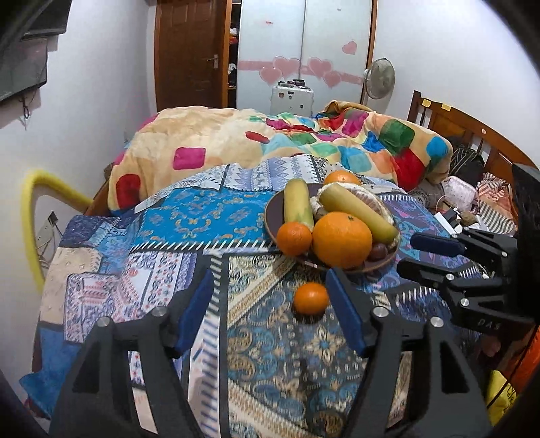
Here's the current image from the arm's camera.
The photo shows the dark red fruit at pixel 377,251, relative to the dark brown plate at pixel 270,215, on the right.
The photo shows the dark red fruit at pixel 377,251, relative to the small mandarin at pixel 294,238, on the right.
